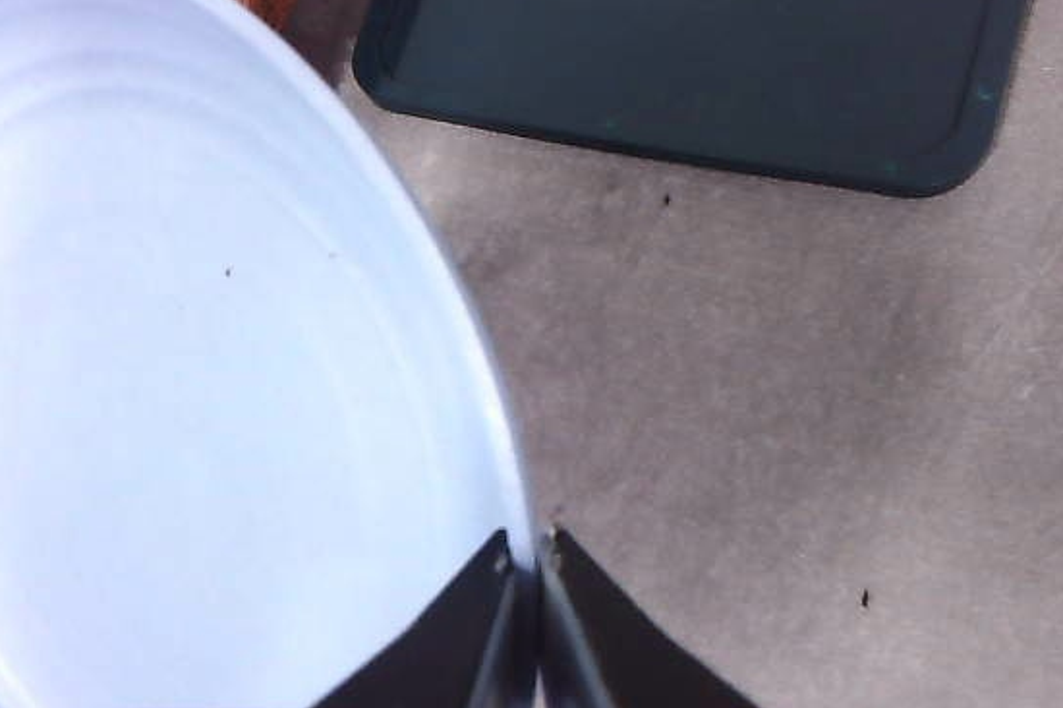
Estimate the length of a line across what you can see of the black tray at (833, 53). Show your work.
True size ≈ 27.1 cm
Edges: (354, 59), (1011, 59)
Size in the image = 1011 − 354 = 657 px
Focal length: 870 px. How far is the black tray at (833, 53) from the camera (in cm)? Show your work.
Distance from the camera = focal length × true size ÷ size in the image = 870 × 27.1 ÷ 657 = 35.9 cm
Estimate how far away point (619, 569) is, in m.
0.33
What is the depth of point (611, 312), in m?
0.35
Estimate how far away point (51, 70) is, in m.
0.16
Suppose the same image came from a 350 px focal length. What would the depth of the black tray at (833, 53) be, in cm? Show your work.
Distance from the camera = focal length × true size ÷ size in the image = 350 × 27.1 ÷ 657 = 14.4 cm
